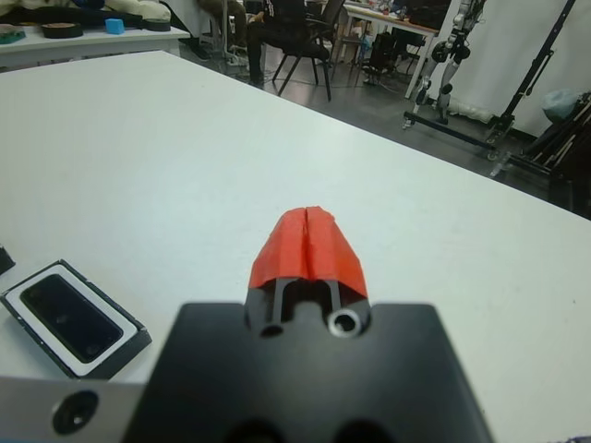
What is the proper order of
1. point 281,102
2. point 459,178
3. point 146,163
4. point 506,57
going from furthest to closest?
1. point 506,57
2. point 281,102
3. point 459,178
4. point 146,163

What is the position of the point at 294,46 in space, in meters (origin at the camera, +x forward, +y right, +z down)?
(2.498, -0.092, -1.753)

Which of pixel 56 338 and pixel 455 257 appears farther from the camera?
pixel 455 257

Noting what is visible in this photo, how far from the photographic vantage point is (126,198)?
325 mm

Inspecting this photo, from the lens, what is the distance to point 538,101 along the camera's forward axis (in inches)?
92.51

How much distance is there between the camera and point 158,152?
1.345ft

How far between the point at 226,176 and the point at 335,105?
2.605 m

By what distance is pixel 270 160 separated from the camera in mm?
441

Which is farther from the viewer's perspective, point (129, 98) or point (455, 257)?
point (129, 98)

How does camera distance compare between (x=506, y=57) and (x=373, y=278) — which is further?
(x=506, y=57)

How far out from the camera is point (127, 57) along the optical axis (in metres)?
0.732

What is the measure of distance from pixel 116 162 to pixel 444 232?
1.493 ft

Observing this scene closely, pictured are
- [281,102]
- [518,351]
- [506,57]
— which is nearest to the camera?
[518,351]

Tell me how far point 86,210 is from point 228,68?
3.153 metres

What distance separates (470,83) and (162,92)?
3.092m

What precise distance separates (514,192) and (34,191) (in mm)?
704

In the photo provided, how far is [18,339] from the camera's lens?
19.8 cm

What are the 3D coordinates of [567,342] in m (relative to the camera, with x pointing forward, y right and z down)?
(0.267, 0.261, 0.103)

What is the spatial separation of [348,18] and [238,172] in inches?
141.13

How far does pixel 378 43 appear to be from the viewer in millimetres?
3399

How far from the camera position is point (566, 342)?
0.876 feet

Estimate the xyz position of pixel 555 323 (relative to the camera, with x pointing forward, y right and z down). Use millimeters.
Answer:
(283, 262, 88)

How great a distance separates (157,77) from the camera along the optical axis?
645mm
